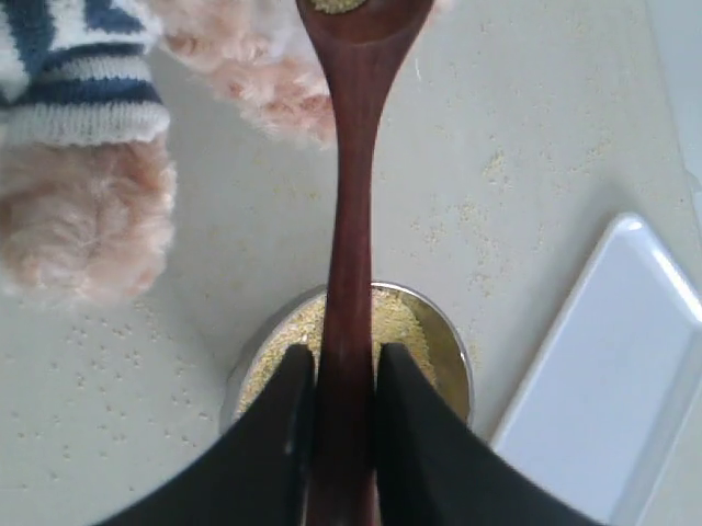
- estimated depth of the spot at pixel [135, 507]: 61 mm.
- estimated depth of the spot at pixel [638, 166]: 476 mm.
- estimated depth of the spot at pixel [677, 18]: 454 mm.
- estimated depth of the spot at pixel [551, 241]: 423 mm.
